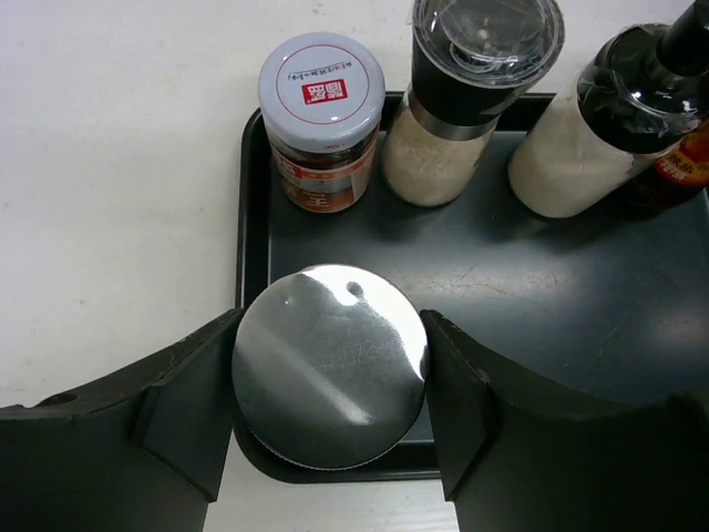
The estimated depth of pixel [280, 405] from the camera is 11.6 cm.
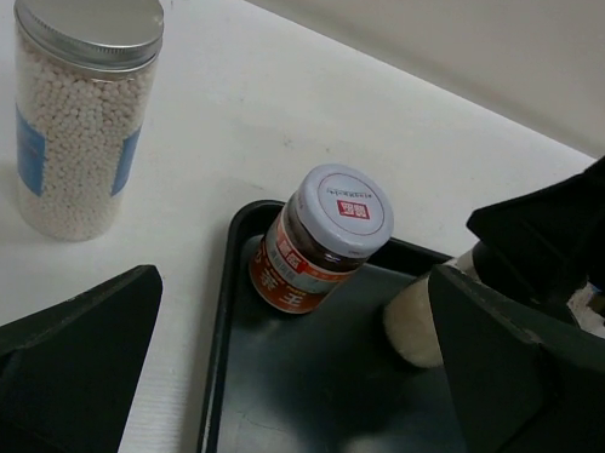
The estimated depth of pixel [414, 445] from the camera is 31.7 cm.
